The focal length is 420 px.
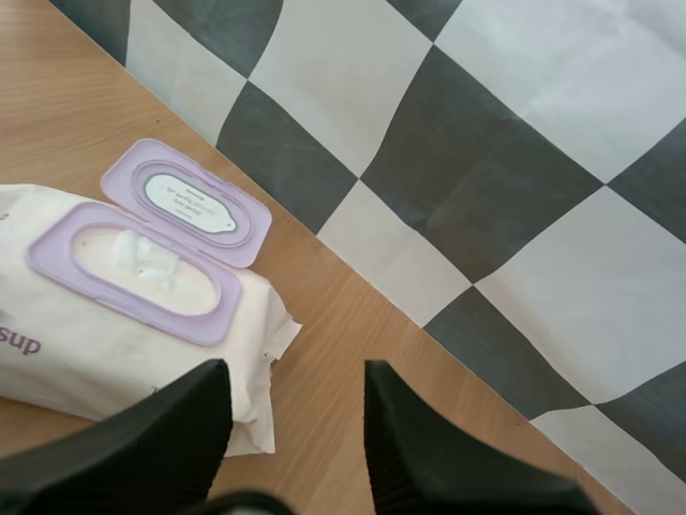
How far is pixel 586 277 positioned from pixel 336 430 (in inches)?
9.30

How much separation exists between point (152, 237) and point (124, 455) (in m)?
0.215

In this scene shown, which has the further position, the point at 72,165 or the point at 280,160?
the point at 280,160

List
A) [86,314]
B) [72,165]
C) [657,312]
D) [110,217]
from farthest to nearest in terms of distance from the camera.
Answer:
1. [72,165]
2. [657,312]
3. [110,217]
4. [86,314]

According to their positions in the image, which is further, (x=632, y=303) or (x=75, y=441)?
(x=632, y=303)

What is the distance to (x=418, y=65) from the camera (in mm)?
312

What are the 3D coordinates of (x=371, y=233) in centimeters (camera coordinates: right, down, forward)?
(2.7, -3.0, 43.8)

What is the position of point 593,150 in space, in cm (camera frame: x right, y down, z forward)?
(16.9, -7.6, 28.1)

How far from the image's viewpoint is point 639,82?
258 millimetres

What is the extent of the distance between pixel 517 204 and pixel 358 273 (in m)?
0.191

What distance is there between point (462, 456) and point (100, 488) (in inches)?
2.15

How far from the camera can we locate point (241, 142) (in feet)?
1.502

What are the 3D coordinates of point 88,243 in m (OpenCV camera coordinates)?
(-0.144, -0.010, 0.231)

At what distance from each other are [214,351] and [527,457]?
0.351 metres

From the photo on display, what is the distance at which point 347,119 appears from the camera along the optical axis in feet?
1.283

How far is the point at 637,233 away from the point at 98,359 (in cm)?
35.5

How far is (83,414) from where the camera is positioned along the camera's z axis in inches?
9.41

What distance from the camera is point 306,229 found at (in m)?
0.465

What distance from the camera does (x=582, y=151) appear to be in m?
0.284

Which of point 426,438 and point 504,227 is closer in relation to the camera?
point 426,438

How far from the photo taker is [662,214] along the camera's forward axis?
0.284 metres

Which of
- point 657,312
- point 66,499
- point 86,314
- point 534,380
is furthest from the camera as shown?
point 534,380

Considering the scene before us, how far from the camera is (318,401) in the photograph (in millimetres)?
337
